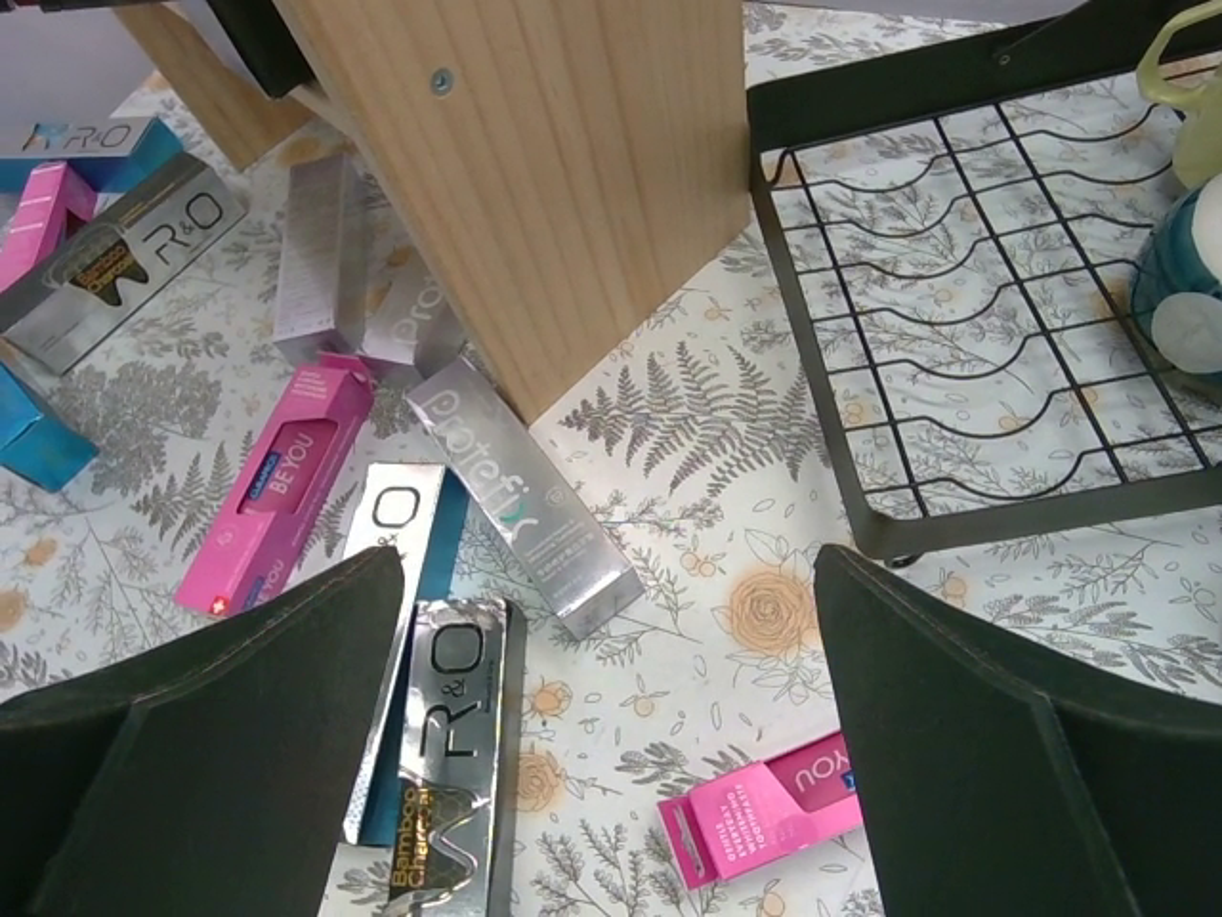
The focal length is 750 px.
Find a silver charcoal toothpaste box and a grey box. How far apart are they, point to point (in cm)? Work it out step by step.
Silver charcoal toothpaste box: at (583, 574), depth: about 35.8 cm
Grey box: at (319, 297), depth: about 48.1 cm
Gap in the image plane: about 23.7 cm
Depth gap = 48.1 - 35.8 = 12.3 cm
Distance = sqrt(gap in the image plane^2 + depth gap^2) = sqrt(23.7^2 + 12.3^2) = 26.7 cm
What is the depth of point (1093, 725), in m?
0.063
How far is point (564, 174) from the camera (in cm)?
34.7
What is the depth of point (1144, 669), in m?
0.328
